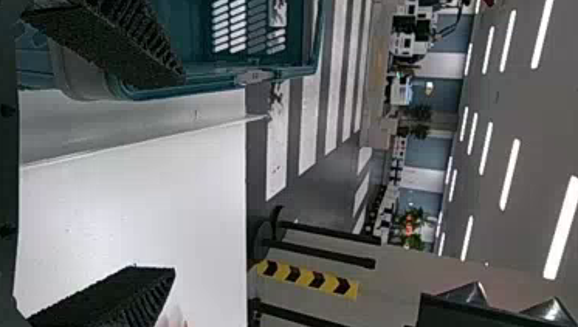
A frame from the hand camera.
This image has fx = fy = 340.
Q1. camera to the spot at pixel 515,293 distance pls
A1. 2.339 m.

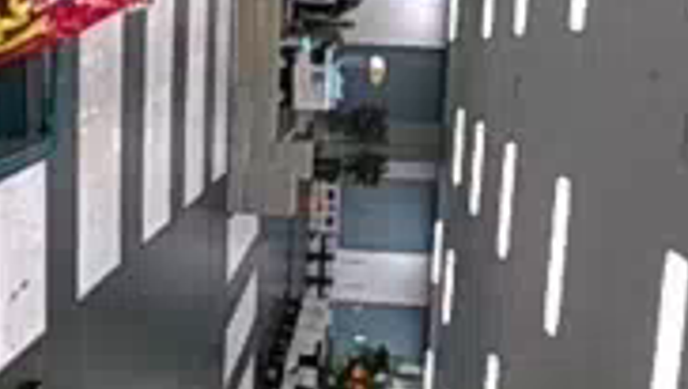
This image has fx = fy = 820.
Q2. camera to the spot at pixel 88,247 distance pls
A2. 3.310 m.

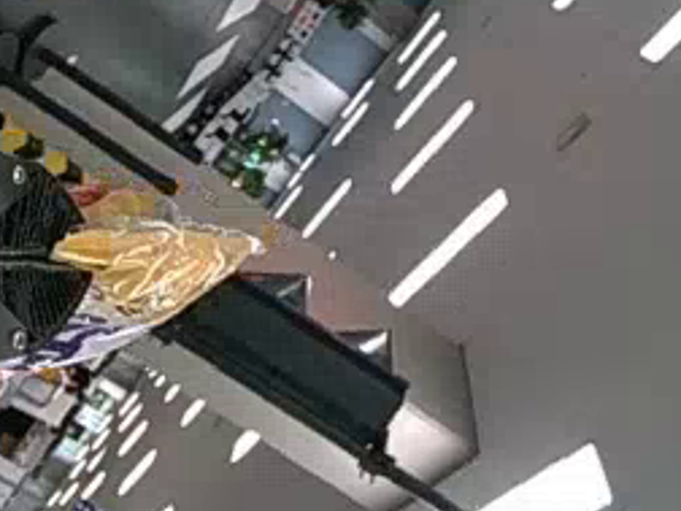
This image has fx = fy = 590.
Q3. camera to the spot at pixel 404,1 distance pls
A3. 12.971 m.

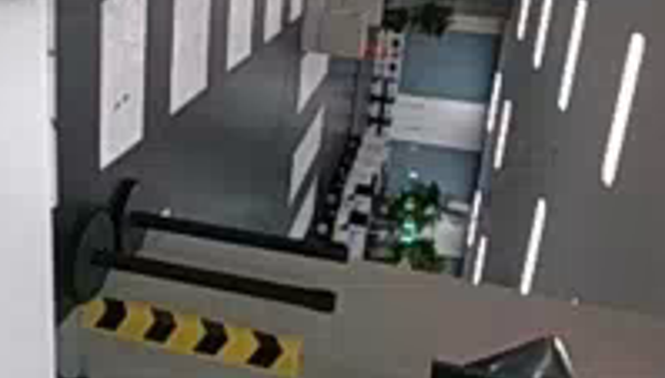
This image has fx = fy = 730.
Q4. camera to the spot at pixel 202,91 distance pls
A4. 3.704 m.

